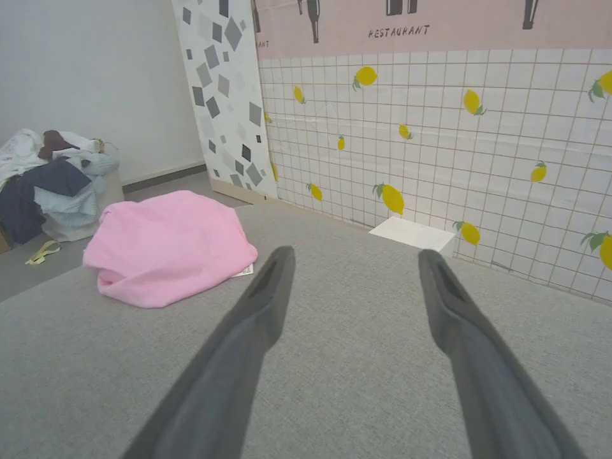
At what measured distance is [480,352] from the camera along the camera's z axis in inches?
2.56

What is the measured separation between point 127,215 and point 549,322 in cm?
49.5

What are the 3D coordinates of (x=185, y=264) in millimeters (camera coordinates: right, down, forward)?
(-133, 39, 373)

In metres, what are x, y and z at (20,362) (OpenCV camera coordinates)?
(-0.264, 0.123, 0.314)

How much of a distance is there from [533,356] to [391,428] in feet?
0.450

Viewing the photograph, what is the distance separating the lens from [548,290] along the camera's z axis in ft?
1.039

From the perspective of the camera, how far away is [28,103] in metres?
1.507

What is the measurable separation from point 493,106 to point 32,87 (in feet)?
6.142

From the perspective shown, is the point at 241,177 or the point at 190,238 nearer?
the point at 190,238

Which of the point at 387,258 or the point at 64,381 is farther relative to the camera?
the point at 387,258

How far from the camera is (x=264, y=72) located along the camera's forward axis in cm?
116.7

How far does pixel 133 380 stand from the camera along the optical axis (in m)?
0.275

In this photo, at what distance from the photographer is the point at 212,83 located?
1406 millimetres

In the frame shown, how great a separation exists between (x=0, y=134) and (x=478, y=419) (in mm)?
2014

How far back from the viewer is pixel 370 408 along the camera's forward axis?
0.218m

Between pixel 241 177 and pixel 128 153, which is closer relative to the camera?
pixel 241 177

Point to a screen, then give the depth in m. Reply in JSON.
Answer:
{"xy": [480, 141], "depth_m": 0.732}

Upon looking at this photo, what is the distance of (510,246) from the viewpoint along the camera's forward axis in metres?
0.769
